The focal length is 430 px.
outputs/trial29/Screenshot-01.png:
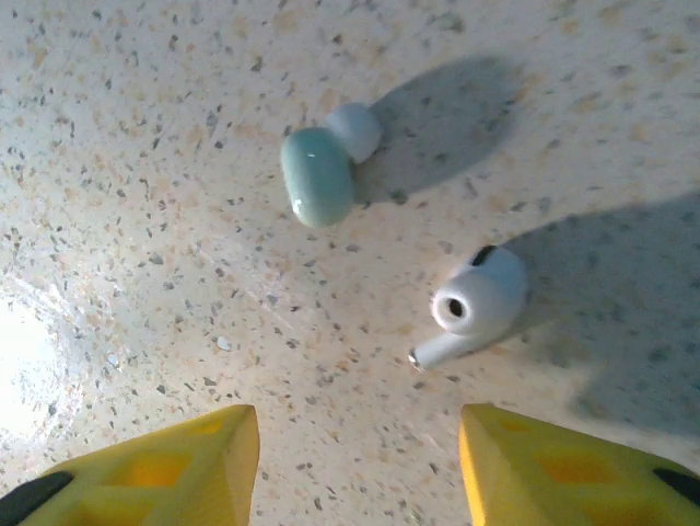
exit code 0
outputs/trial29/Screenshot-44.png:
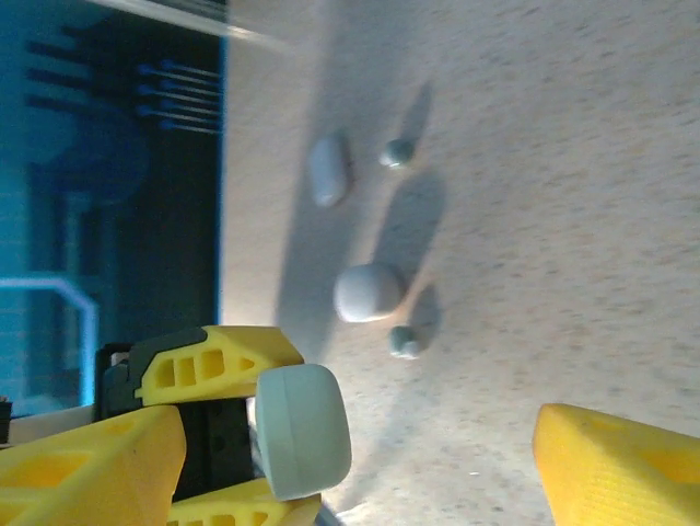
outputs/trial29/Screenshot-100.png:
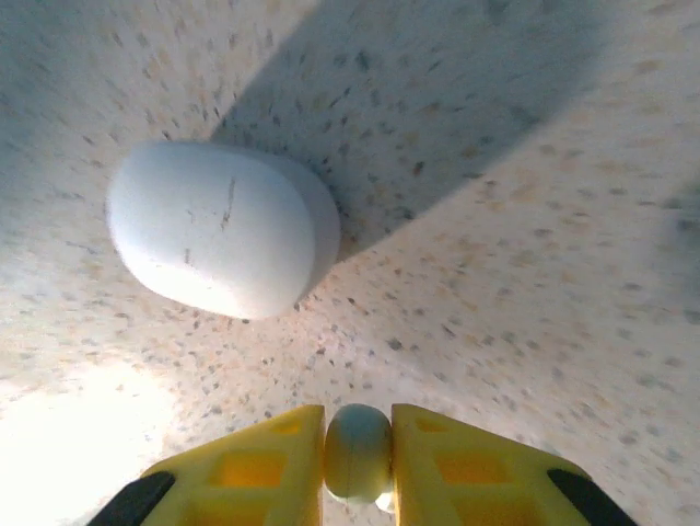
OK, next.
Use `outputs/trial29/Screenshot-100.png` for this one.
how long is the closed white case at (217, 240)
6.1 centimeters.
